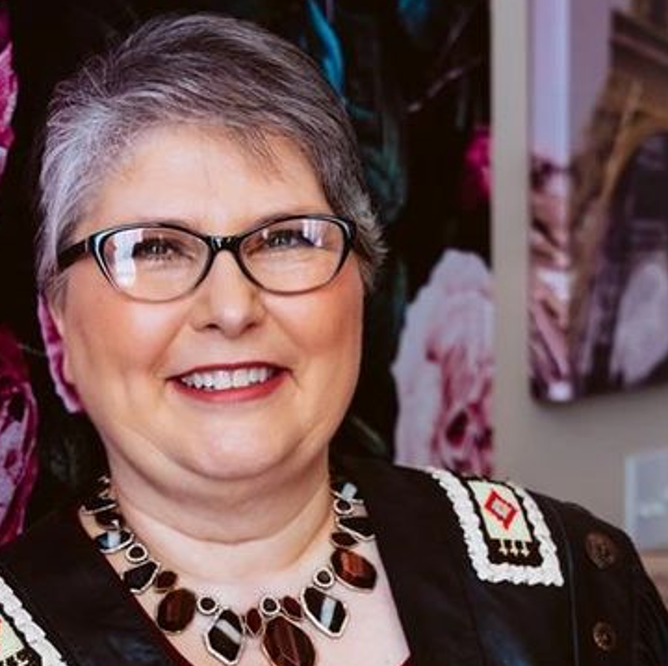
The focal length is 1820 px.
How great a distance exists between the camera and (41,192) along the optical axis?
4.49 ft

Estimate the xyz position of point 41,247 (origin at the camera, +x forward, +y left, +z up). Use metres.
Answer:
(1.37, 0.22, 0.06)

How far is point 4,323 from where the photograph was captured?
57.7 inches

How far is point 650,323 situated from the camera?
2.51 m

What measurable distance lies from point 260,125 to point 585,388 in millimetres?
1062

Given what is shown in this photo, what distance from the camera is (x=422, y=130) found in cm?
198

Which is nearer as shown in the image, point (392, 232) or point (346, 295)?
point (346, 295)

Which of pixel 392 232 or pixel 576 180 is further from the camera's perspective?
pixel 576 180

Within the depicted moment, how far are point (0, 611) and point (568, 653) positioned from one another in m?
0.45

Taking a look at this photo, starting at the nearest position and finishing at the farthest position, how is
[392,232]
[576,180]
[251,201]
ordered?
1. [251,201]
2. [392,232]
3. [576,180]

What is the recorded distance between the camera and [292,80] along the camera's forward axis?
137 cm

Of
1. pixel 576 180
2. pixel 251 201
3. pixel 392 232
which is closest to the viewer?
pixel 251 201

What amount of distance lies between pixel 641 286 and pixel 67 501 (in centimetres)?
124

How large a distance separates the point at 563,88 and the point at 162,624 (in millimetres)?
1117

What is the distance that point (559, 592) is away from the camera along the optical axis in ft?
4.76

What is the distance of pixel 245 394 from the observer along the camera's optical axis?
4.36 feet

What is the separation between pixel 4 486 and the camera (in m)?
1.47

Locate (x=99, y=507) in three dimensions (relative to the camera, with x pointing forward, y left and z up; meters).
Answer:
(1.39, 0.18, -0.13)

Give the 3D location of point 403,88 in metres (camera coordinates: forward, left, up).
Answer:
(1.95, -0.07, 0.26)

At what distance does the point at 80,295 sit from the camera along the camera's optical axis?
133 cm

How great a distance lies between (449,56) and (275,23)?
1.15 feet

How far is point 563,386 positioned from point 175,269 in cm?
104

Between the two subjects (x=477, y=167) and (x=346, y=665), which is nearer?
(x=346, y=665)
